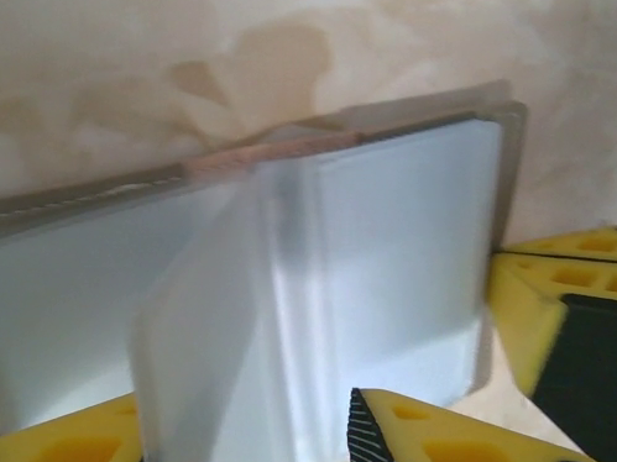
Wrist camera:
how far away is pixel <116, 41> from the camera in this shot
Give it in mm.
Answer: Its depth is about 92 mm.
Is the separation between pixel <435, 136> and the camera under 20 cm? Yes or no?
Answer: Yes
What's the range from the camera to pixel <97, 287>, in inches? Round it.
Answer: Its depth is about 4 in.
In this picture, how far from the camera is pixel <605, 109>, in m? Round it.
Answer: The depth is 0.18 m.
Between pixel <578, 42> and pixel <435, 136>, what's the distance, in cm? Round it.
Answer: Just about 7 cm.
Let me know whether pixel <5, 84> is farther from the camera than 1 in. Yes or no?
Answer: Yes
